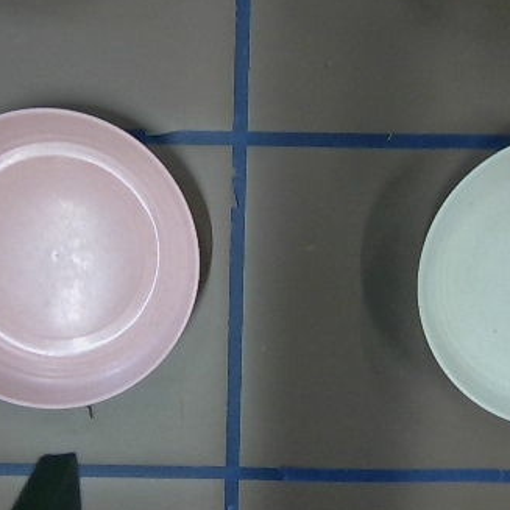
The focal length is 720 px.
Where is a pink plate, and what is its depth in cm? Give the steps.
Pixel: (50, 239)
Opposite edges: (49, 109), (49, 407)
Size in the image = 407 − 109 = 298 px
True size ≈ 21.0 cm
Distance from the camera = focal length × true size ÷ size in the image = 720 × 21.0 ÷ 298 = 50.7 cm
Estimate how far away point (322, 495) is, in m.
0.532
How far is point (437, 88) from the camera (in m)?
0.495
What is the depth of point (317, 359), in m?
0.519
